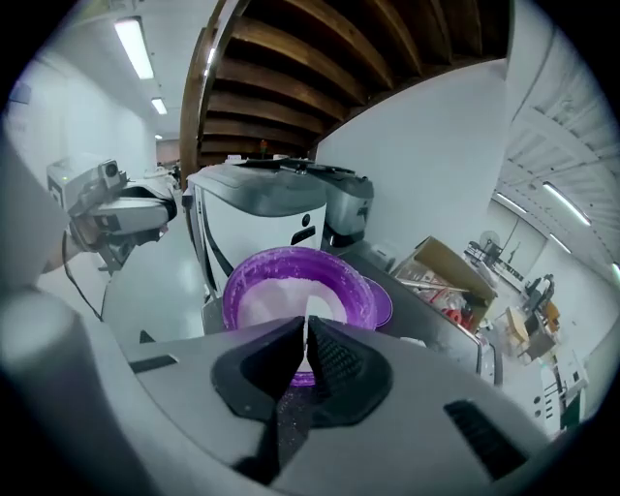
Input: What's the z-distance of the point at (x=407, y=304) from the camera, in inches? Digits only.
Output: 14.3
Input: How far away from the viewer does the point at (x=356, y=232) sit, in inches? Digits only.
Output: 45.6
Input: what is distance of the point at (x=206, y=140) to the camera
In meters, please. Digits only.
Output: 1.035
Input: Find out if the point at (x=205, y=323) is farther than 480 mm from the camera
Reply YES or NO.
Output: NO.
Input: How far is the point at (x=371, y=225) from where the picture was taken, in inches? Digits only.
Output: 53.8
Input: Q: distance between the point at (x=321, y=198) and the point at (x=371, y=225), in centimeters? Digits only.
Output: 93.7
